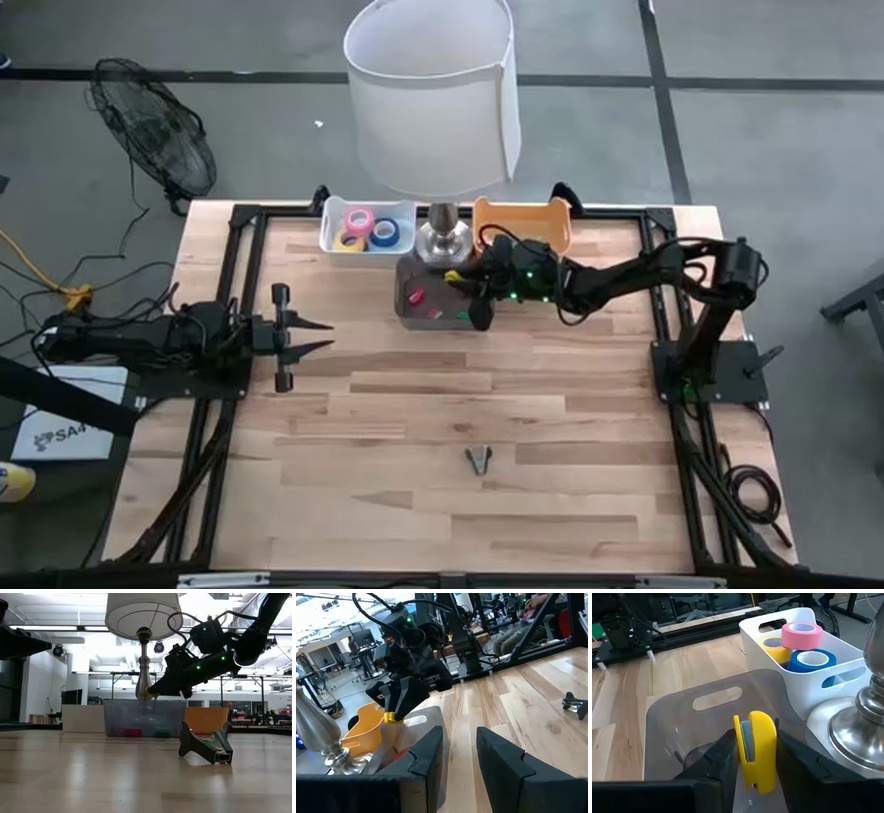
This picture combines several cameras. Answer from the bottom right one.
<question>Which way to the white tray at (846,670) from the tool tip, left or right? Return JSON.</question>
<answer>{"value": "right"}</answer>
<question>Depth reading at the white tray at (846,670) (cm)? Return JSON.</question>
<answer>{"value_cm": 21.3}</answer>
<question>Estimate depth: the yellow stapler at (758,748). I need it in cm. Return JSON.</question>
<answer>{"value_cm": 9.8}</answer>
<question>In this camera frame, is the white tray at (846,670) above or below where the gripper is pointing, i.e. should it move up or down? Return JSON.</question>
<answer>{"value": "up"}</answer>
